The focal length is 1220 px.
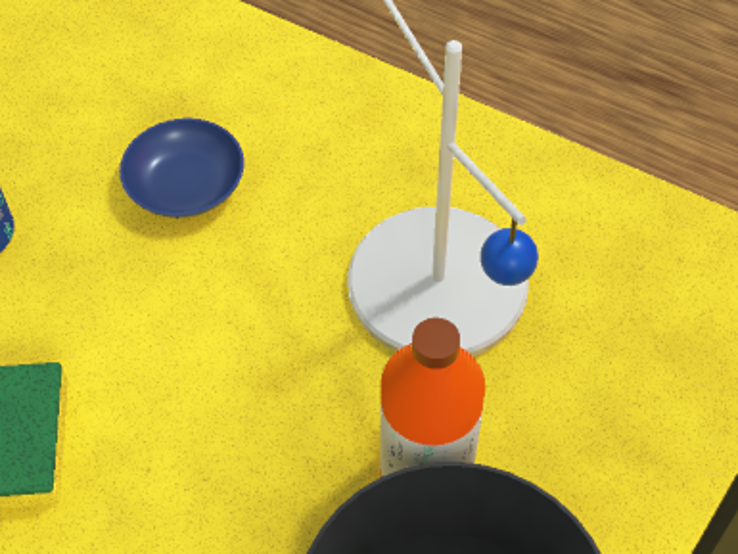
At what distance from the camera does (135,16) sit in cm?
120.1

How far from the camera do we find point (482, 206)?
3.504ft

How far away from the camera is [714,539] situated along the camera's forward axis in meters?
0.474

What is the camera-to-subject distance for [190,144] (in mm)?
1098

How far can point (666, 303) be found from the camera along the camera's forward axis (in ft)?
3.314

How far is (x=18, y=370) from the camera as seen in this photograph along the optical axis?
3.111 feet

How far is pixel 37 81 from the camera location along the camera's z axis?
115.4 cm

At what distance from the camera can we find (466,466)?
80.5cm

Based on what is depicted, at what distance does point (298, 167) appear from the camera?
3.588 feet
